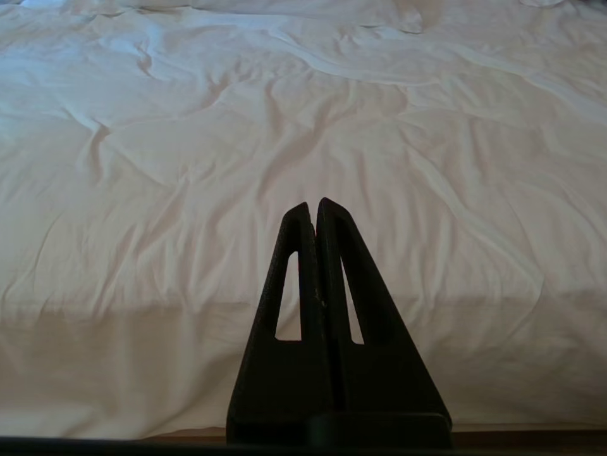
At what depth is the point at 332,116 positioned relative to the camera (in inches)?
23.23

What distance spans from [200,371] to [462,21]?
90.0 cm

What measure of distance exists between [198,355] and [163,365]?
43mm

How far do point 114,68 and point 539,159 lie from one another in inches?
27.32

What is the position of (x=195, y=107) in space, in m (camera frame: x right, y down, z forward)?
(-0.164, -0.181, 0.611)

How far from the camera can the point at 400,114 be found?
0.60 meters

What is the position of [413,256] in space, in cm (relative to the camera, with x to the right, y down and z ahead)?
(10.6, 2.8, 40.8)

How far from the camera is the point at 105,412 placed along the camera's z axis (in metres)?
0.47

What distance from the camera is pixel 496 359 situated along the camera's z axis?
42.9 cm

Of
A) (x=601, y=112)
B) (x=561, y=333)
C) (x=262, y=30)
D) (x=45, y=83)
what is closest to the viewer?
(x=561, y=333)

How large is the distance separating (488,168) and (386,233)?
0.17 metres

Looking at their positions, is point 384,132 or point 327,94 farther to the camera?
point 327,94

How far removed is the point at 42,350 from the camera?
0.41m

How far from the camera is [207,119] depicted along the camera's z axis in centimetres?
58.3

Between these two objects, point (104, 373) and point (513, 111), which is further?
point (513, 111)

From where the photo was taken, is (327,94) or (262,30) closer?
(327,94)

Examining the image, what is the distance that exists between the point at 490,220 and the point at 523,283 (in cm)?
7.3

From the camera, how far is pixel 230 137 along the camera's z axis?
545 mm

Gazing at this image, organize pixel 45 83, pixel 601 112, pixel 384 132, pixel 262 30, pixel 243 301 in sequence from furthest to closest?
pixel 262 30
pixel 45 83
pixel 601 112
pixel 384 132
pixel 243 301

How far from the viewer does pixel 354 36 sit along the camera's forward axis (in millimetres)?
845

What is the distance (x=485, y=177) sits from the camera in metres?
0.49

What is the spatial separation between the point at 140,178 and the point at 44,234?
120 mm

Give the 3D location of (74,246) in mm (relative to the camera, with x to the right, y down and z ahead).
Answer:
(-236, 19, 404)
